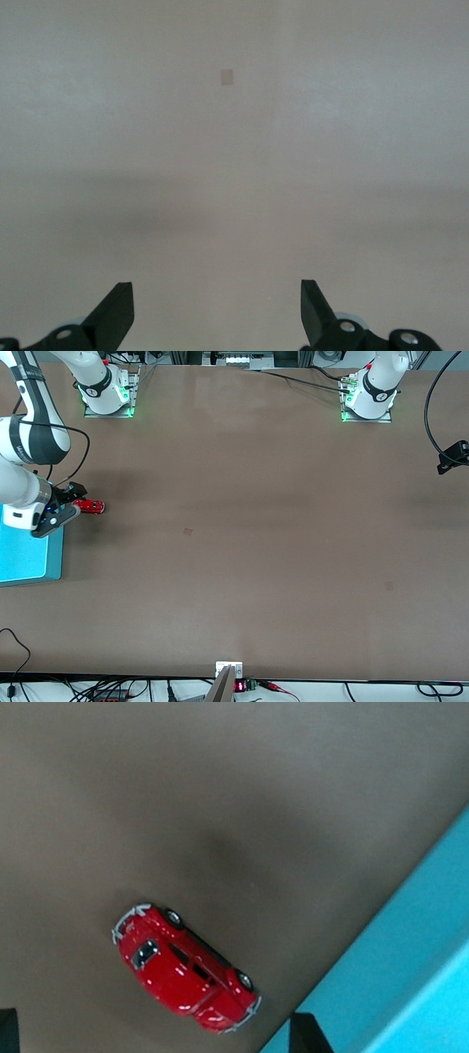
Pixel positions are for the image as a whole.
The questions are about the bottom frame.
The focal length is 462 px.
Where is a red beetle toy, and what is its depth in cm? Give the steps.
Pixel: (186, 967)
Edge pixels: (123, 917), (241, 1024)
Size in the image = sqrt((241 - 123)**2 + (1024 - 917)**2) = 159 px
Actual size ~ 11.1 cm
Distance = focal length * actual size / size in the image = 462 * 11.1 / 159 = 32.3 cm
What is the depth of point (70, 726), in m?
0.292
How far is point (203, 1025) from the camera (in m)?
0.321
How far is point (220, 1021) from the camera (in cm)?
31.7
